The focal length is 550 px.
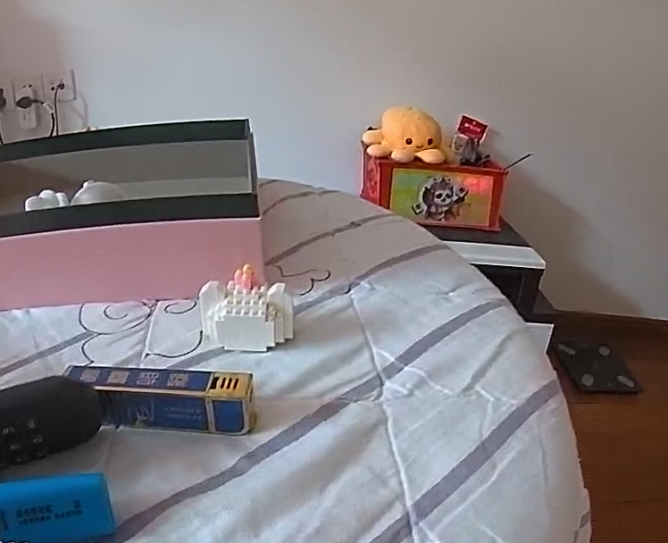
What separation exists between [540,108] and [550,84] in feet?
0.26

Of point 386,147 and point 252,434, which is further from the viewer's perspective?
point 386,147

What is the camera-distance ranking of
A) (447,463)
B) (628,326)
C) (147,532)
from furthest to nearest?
(628,326), (447,463), (147,532)

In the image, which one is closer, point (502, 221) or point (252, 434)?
point (252, 434)

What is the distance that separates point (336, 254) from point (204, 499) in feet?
0.70

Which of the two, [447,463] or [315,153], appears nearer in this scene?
[447,463]

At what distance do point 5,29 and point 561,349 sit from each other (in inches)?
71.87

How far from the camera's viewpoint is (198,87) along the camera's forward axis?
1339 mm

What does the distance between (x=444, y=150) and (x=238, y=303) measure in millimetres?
1131

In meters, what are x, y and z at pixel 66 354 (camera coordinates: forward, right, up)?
(0.246, -0.131, -0.038)

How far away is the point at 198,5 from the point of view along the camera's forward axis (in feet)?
4.11

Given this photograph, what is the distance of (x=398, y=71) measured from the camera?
54.56 inches

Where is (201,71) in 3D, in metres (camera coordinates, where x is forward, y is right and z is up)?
(1.323, -0.305, 0.522)

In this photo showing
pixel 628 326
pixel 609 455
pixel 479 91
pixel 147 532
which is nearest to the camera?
pixel 147 532

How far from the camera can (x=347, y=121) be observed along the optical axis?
142.7cm

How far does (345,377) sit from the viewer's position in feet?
0.78

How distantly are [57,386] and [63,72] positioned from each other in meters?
1.36

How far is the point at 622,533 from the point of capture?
1.02 meters

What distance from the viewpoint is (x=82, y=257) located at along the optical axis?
281 millimetres

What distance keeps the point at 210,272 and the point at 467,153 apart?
1.24m

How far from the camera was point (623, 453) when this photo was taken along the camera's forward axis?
4.151 feet

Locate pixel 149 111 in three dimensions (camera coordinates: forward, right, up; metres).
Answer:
(1.342, -0.449, 0.434)

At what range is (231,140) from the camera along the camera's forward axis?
49.6cm
